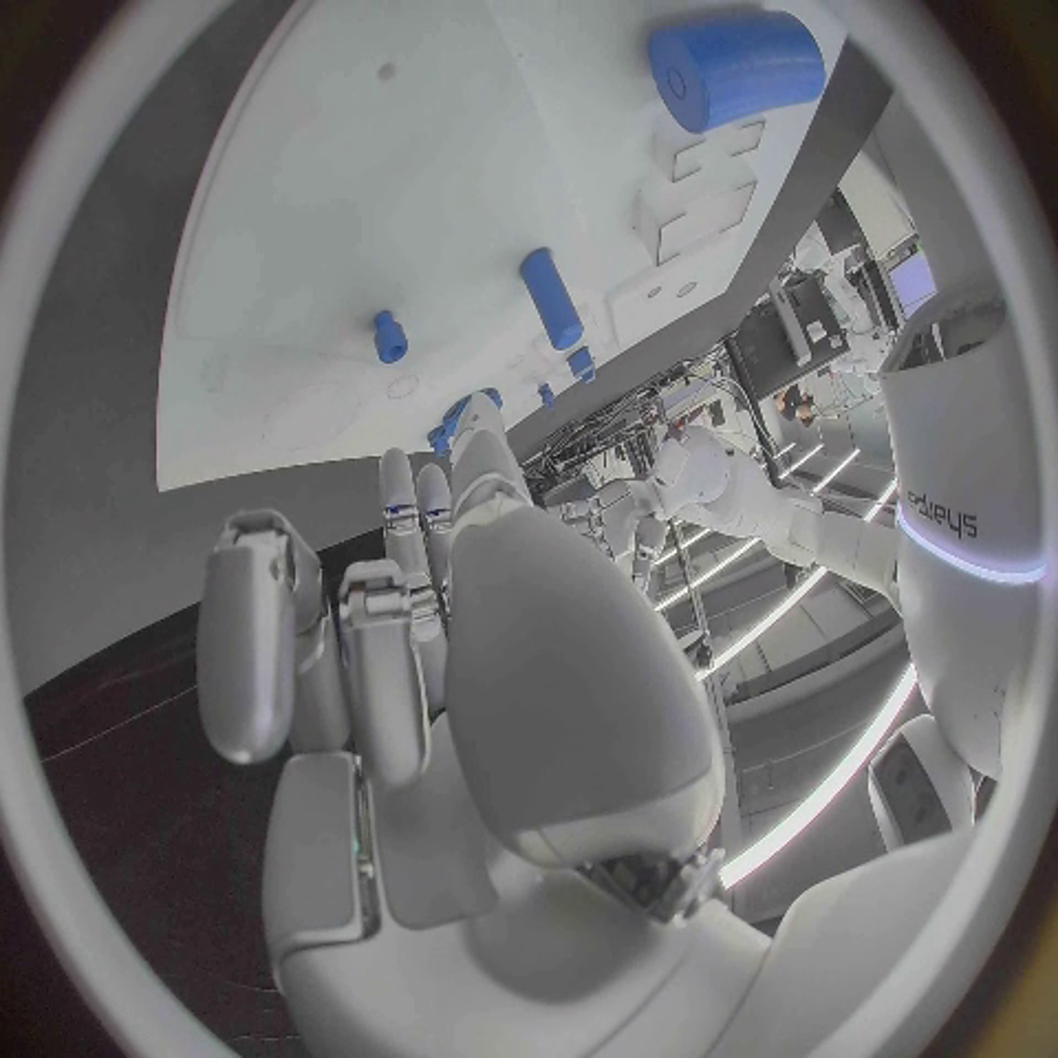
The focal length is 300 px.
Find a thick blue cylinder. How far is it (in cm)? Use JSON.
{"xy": [538, 270], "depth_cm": 11.9}
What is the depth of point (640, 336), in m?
0.31
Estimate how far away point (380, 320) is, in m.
0.11
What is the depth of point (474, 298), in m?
0.14
